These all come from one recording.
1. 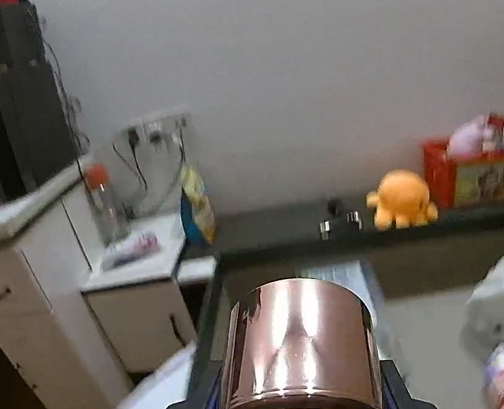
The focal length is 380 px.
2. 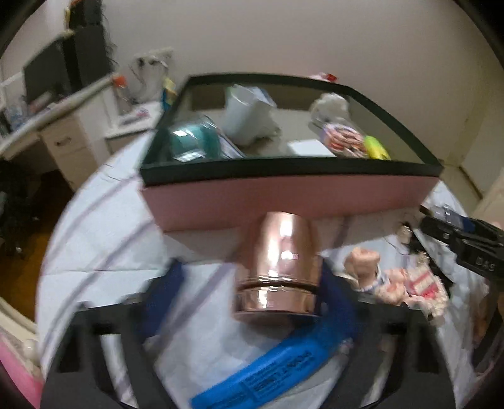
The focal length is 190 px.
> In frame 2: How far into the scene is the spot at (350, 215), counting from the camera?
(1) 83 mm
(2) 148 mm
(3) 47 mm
2
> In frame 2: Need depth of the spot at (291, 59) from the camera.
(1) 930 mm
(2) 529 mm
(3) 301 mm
1
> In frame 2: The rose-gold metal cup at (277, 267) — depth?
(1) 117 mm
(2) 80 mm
2
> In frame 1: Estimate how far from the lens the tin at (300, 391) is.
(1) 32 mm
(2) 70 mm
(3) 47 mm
2
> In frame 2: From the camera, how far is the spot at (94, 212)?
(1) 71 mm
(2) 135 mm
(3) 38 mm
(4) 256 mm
2
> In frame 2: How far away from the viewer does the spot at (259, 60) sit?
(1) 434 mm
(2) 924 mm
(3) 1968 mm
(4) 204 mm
2
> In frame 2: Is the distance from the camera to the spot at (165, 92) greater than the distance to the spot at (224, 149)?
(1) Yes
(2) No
1
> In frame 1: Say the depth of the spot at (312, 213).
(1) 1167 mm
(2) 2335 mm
1
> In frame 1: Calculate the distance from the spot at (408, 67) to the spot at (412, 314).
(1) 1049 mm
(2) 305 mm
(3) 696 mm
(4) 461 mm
1
